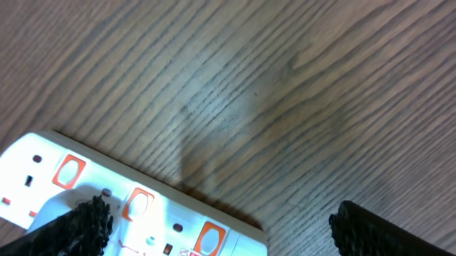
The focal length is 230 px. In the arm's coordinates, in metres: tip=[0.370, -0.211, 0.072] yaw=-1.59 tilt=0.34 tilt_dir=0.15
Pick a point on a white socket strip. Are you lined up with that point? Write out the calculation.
White socket strip: at (54, 170)
Going straight down, the gripper lands at: (232, 164)
Error right in the picture ≈ -0.121 m
Error up in the picture ≈ -0.001 m
Picture right, in the arm's axes = (cos(yaw), sin(yaw)) = (cos(-1.59), sin(-1.59)) = (-0.019, -1.000)
Picture up, in the arm's axes = (-sin(yaw), cos(yaw)) = (1.000, -0.019)
Move = error right × picture right + error up × picture up = -0.121 × (-0.019, -1.000) + (-0.001) × (1.000, -0.019) = (0.001, 0.121) m
Goal = tip + move = (0.370, -0.211) + (0.001, 0.121) = (0.371, -0.090) m
Length of the move = √(0.001² + 0.121²) = 0.121 m
Lined up (within 0.02 m)? 0.121 ≥ 0.02, so no
